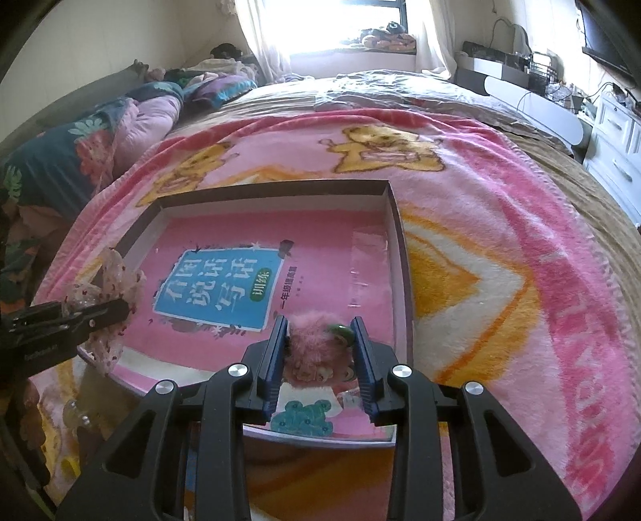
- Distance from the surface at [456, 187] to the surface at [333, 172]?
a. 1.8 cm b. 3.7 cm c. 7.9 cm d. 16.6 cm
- d.
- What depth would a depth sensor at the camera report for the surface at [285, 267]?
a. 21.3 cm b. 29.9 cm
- a.
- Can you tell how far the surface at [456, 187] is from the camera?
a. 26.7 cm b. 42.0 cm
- a.
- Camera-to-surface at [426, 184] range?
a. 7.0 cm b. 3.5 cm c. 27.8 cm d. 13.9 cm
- c.
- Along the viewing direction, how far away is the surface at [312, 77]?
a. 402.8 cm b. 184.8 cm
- b.
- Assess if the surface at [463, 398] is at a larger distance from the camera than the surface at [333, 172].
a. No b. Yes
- a.
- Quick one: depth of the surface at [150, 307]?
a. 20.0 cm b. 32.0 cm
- a.
